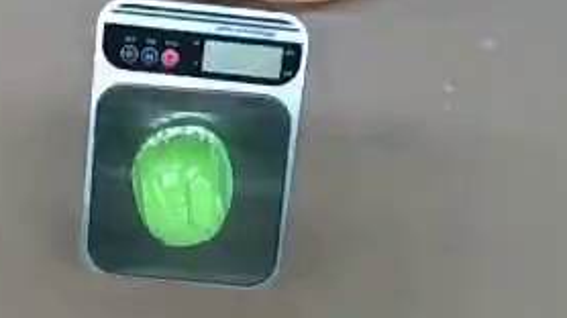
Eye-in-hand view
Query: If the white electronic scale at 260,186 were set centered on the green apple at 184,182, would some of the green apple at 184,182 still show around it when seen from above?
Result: no
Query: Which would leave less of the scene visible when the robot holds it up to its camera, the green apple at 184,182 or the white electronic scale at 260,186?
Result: the white electronic scale
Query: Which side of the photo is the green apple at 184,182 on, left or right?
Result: left
